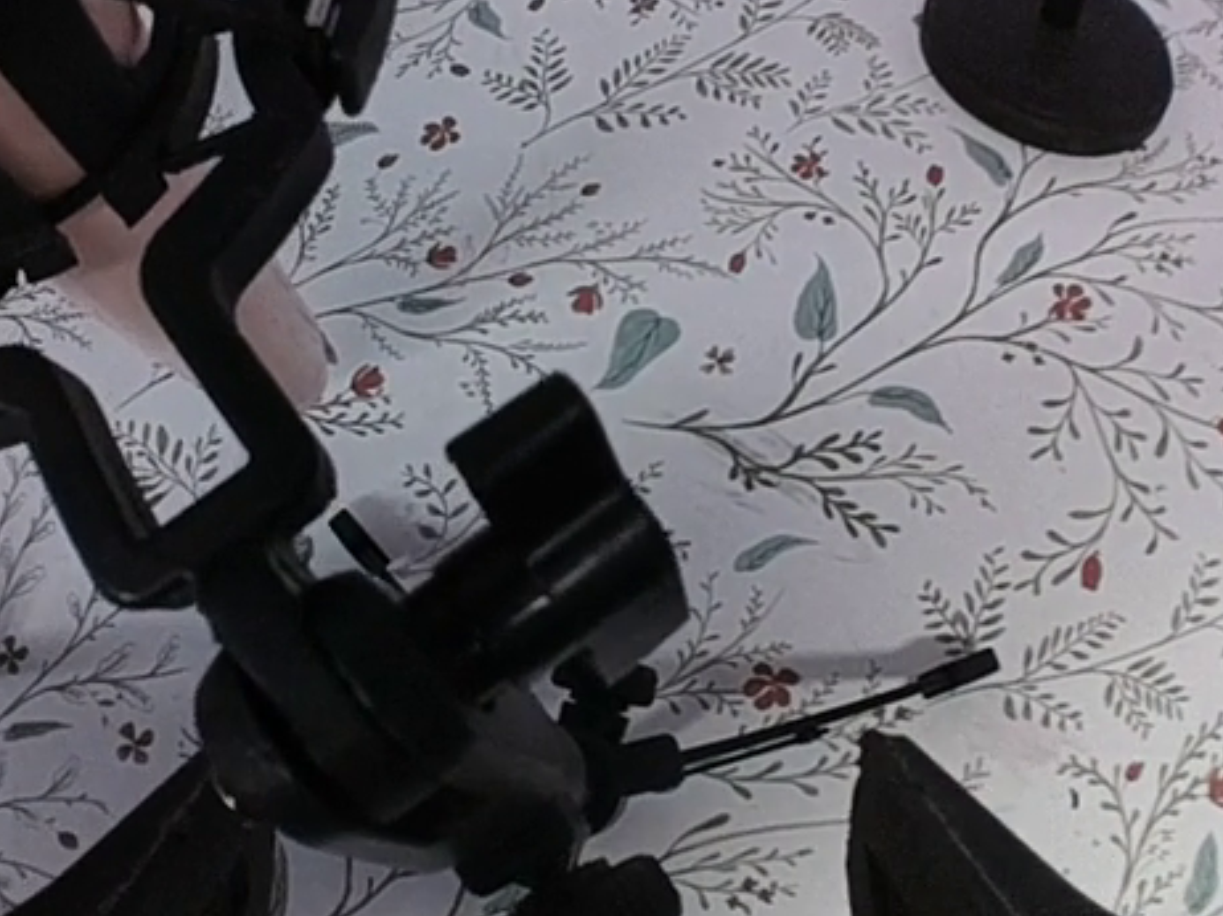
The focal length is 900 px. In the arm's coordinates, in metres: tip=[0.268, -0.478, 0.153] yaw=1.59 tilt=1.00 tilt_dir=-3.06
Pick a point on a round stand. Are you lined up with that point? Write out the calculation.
Round stand: pixel (1084, 93)
Spot straight below the gripper: (613, 815)
Offset right in the image ≈ 0.190 m
Offset up in the image ≈ 0.232 m
Image right, in the arm's axes = (cos(yaw), sin(yaw)) = (cos(1.59), sin(1.59)) = (-0.019, 1.000)
Image up, in the arm's axes = (-sin(yaw), cos(yaw)) = (-1.000, -0.019)
Move = offset right × image right + offset up × image up = 0.190 × (-0.019, 1.000) + 0.232 × (-1.000, -0.019) = (-0.236, 0.186) m
New position = tip + move = (0.268, -0.478) + (-0.236, 0.186) = (0.032, -0.292) m
Distance to move = √((-0.236)² + 0.186²) = 0.300 m
Lined up (within 0.02 m)? 0.300 ≥ 0.02, so no
